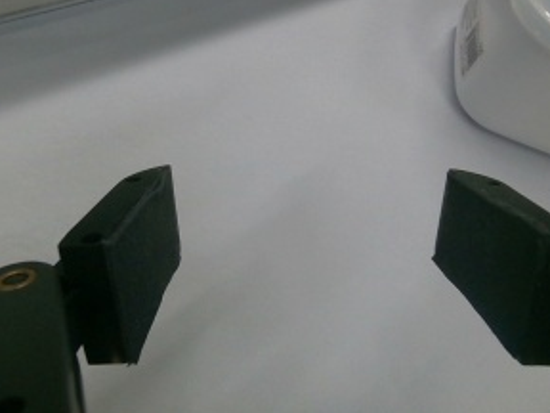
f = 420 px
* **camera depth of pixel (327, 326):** 152 millimetres
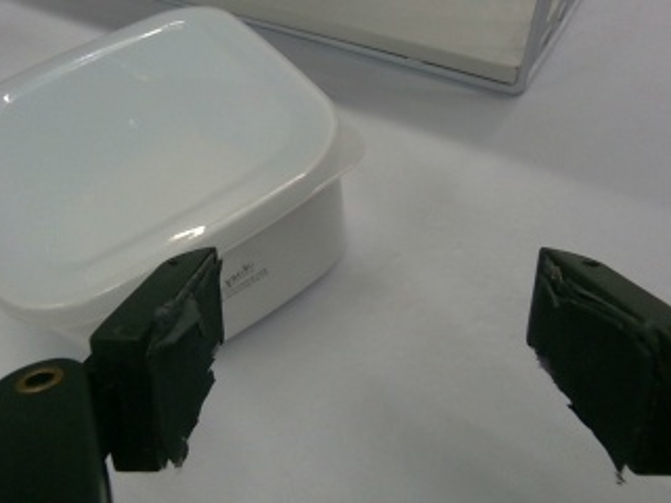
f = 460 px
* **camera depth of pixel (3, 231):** 136 millimetres
